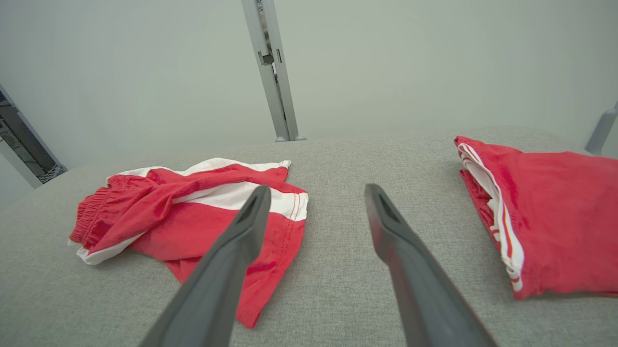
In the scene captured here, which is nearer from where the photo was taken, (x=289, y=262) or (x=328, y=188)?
(x=289, y=262)

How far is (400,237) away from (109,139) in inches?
44.85

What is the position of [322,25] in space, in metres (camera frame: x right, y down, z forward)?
(0.037, -0.376, 0.608)

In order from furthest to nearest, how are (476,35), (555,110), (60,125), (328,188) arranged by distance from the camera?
(60,125) > (555,110) > (476,35) > (328,188)

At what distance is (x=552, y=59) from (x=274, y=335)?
877mm

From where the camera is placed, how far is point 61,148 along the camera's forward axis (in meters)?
0.94

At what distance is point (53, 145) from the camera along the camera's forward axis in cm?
93.8

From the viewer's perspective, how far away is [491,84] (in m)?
0.64

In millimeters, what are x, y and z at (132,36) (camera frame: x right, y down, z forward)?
(-513, -396, 681)

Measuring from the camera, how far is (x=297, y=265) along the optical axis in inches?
8.84

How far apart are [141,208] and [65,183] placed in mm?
403

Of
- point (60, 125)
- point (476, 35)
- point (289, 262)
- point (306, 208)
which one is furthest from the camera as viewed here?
point (60, 125)

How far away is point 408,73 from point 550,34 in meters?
0.35

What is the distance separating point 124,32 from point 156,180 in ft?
2.00

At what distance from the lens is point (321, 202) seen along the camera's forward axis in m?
0.29

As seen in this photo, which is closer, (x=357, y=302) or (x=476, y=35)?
(x=357, y=302)

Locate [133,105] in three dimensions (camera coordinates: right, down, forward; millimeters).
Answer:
(-591, -226, 803)

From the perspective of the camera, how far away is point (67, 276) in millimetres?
259

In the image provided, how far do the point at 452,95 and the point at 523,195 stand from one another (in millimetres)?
540

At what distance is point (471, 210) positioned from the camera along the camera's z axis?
0.25 metres

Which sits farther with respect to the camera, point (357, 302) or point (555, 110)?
point (555, 110)

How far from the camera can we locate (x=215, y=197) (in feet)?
0.85

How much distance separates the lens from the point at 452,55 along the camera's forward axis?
2.005ft
